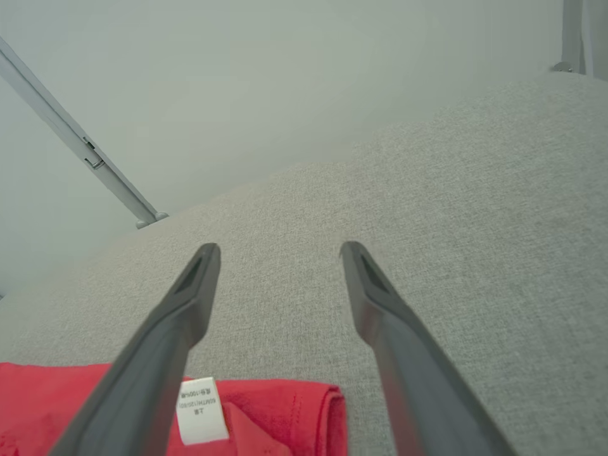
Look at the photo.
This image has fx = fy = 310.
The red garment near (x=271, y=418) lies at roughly 15.6 cm from the camera.
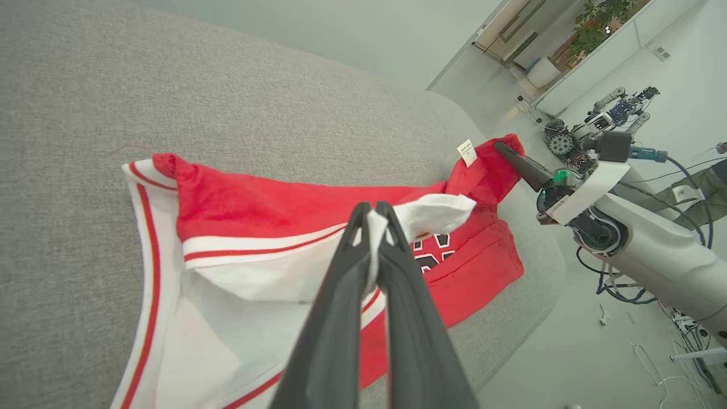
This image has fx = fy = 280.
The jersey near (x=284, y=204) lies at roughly 20.6 cm from the camera.
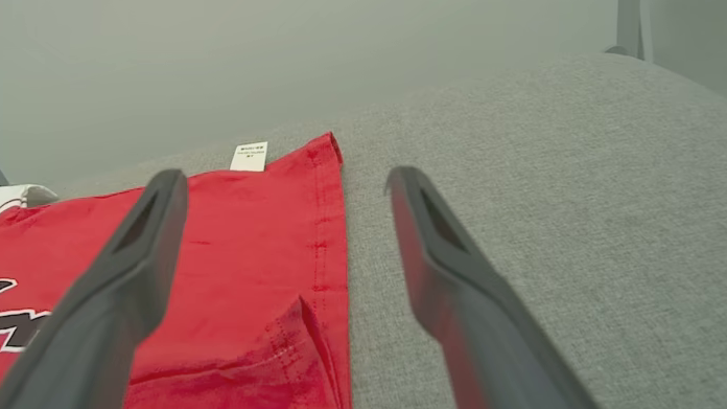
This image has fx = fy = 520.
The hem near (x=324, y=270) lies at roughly 27.2 cm from the camera.
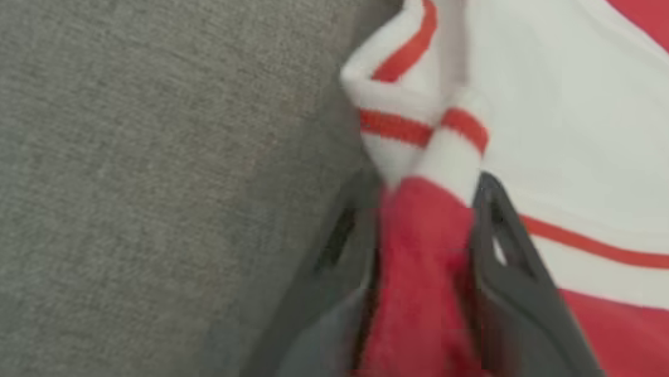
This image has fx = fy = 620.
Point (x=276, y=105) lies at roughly 13.9 cm from the camera.
